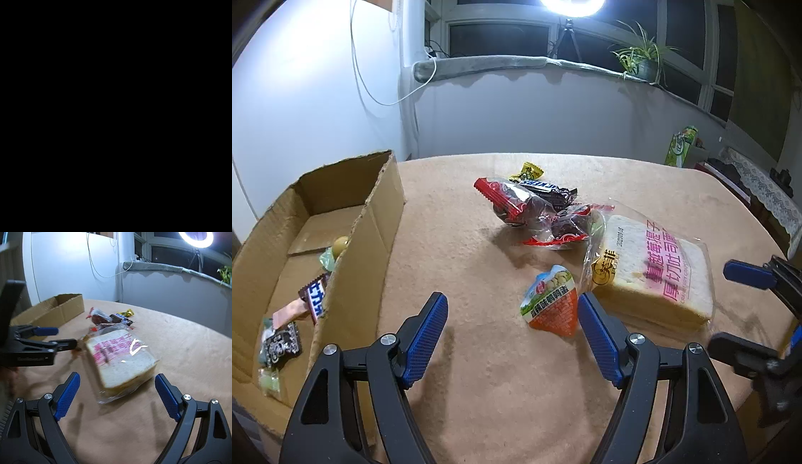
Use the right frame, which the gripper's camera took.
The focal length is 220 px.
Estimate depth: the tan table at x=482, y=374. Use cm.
Approximately 10.9 centimetres.
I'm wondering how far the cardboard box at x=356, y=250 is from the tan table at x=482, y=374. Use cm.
Approximately 10.4 centimetres.
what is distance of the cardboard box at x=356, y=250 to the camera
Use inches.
Approximately 4.2 inches.
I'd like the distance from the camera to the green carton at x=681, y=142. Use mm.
Approximately 693 millimetres.
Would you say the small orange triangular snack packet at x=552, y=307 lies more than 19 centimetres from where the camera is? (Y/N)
N.
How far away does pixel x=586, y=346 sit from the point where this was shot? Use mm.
Approximately 122 millimetres.
